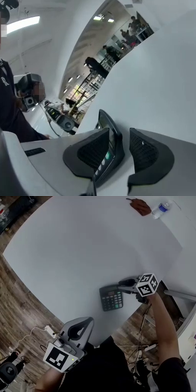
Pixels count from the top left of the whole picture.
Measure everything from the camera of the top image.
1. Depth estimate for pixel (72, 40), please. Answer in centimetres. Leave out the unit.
233.2
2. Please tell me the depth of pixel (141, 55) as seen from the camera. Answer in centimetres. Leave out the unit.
36.9
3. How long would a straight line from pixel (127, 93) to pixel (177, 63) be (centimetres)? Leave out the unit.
19.9
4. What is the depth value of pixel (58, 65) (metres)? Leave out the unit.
3.547
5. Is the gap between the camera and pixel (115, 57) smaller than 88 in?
Nope.
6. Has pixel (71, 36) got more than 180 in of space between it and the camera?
Nope.
